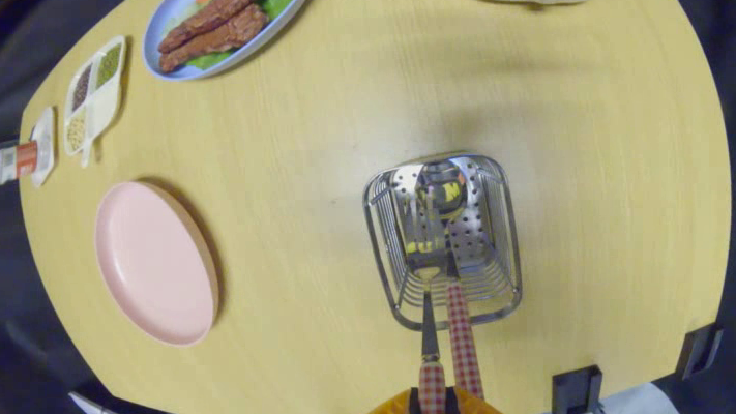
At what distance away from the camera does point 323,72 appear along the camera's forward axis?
268mm

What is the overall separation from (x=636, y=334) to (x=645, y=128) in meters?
0.253

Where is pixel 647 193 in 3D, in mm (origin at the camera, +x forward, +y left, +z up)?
(225, -249, 25)

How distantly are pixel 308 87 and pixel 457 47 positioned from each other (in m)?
0.130

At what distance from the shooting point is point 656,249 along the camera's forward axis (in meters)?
0.230

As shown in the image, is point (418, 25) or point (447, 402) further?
point (418, 25)

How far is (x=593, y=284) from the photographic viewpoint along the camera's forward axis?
0.251 metres

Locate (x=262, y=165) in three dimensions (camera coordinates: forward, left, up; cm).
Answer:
(29.4, 9.8, 4.5)

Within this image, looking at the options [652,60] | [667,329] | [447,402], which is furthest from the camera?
[667,329]

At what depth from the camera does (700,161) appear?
0.203 meters

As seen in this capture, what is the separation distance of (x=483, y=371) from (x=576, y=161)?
253 mm

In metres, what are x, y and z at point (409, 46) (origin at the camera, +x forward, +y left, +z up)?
(0.250, -0.026, 0.157)

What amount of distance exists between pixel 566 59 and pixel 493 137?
0.359ft

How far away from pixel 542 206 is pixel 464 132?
0.096 meters

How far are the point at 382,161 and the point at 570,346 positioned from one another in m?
0.280

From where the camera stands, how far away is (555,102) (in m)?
0.233

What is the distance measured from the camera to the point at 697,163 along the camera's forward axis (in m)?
0.204

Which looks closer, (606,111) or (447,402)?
(447,402)

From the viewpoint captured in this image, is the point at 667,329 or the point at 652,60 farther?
the point at 667,329

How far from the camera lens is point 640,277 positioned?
0.239 metres

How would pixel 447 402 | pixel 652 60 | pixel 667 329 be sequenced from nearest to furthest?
pixel 447 402, pixel 652 60, pixel 667 329

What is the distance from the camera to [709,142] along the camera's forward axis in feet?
0.640

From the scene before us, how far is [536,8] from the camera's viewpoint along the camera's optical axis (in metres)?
0.217
